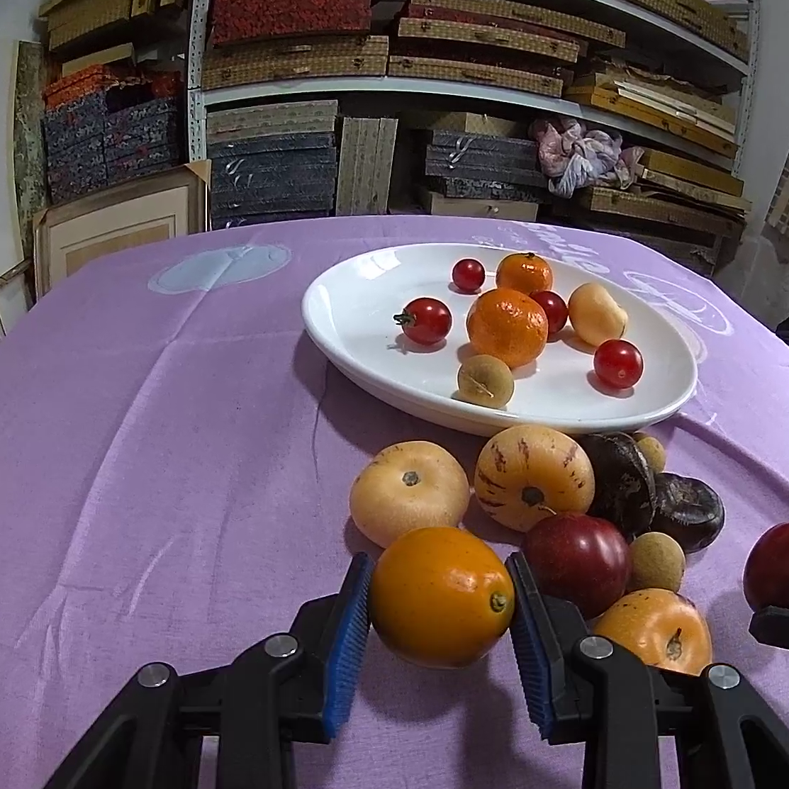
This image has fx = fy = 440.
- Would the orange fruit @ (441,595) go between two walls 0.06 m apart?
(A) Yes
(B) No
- (A)
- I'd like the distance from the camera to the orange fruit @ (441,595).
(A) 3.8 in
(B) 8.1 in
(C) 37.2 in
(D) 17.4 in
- (A)
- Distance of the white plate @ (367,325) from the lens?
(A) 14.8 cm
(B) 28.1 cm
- (B)
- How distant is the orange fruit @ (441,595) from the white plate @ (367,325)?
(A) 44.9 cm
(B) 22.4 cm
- (B)
